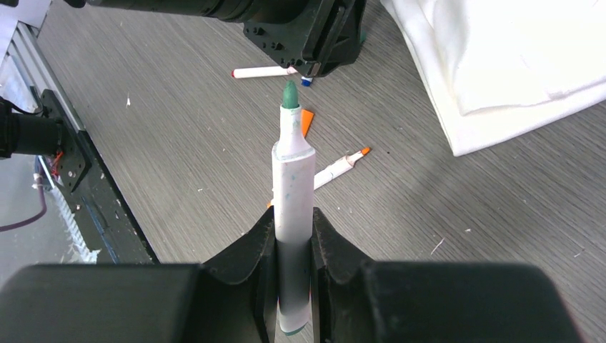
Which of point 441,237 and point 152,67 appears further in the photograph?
point 152,67

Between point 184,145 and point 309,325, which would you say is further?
point 184,145

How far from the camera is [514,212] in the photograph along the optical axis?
214 millimetres

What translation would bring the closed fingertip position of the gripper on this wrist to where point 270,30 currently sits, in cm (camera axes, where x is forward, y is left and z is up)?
(5.0, 1.6, 11.2)

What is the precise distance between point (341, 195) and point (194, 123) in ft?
0.67

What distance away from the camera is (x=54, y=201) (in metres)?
0.52

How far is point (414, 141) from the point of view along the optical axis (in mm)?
247

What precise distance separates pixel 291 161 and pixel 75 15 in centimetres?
62.5

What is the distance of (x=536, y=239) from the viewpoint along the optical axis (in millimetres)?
207

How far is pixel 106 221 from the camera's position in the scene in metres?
0.45

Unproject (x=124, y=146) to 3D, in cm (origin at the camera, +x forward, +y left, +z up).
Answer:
(43.6, 24.7, 4.1)

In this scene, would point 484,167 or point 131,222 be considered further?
point 131,222

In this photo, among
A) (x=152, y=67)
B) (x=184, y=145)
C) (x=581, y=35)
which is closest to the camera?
(x=581, y=35)

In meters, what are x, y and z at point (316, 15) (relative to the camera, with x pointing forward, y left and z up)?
(0.174, -0.010, 0.090)

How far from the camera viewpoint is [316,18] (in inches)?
6.89

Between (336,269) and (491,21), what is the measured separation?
0.21 meters

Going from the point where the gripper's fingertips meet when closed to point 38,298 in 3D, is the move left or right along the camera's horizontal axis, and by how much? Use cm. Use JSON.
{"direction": "left", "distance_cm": 2.4}

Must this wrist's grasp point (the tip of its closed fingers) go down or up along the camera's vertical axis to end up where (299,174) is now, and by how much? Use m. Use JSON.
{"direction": "up", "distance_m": 0.018}

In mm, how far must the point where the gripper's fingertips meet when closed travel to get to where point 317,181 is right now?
133

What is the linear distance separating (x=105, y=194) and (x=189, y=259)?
193 millimetres

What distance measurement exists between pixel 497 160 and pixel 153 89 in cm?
39.9

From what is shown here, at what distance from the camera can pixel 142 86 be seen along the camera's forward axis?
1.378 feet

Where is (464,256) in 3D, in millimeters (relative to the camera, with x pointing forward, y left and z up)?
(227, -123, -60)

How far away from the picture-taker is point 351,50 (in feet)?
0.82

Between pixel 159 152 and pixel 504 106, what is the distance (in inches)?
14.69

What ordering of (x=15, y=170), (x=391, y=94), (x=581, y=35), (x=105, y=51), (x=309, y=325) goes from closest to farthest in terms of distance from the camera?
(x=581, y=35)
(x=391, y=94)
(x=309, y=325)
(x=105, y=51)
(x=15, y=170)

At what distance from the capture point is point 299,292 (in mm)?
115
